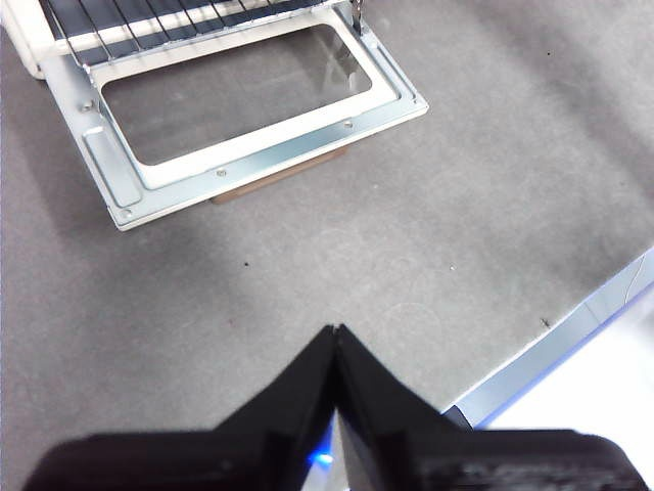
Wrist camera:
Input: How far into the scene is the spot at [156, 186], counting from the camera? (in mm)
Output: Around 346 millimeters.
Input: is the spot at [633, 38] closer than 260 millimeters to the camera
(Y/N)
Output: N
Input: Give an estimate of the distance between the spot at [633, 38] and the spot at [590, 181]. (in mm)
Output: Approximately 269 millimeters.
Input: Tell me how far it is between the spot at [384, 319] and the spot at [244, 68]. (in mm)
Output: ~282 millimeters
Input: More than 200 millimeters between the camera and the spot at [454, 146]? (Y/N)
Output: Y
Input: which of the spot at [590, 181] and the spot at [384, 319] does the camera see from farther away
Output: the spot at [590, 181]
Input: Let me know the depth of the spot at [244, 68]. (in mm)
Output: Estimated at 462 millimeters.
